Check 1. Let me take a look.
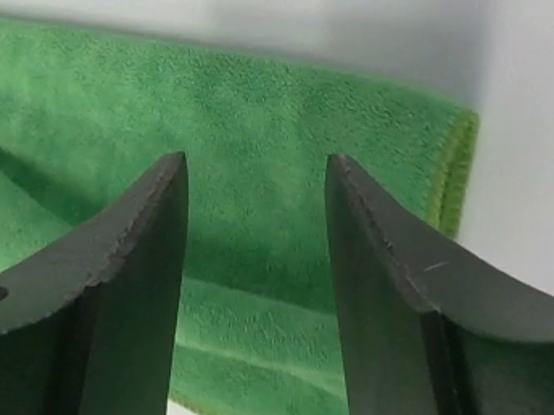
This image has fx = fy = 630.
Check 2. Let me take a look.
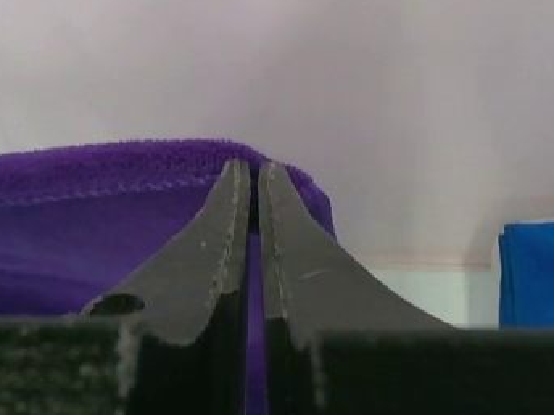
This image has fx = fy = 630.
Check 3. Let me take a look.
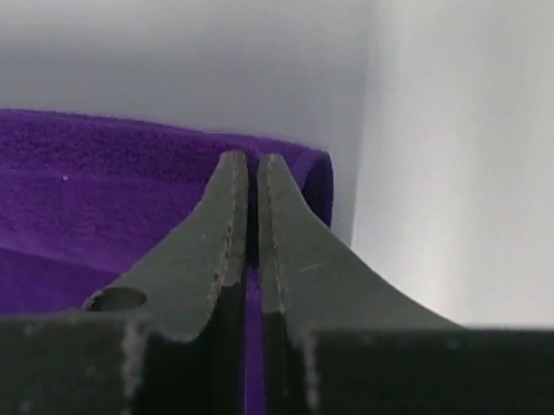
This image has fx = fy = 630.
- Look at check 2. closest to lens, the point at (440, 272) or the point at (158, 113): The point at (158, 113)
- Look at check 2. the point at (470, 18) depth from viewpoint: 38.3 centimetres
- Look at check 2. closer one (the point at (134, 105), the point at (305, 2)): The point at (305, 2)
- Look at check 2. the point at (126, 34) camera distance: 42.2 centimetres
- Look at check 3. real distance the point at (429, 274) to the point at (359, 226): 3.1 centimetres
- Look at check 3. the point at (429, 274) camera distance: 23.7 centimetres
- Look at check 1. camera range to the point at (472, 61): 20.8 centimetres
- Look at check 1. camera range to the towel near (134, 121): 22.5 centimetres
